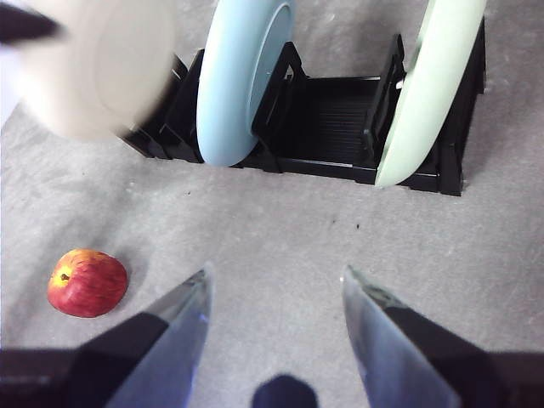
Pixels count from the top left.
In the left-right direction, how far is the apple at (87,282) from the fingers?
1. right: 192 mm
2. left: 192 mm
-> 2
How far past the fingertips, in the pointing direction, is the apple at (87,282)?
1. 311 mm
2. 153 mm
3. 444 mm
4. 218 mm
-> 4
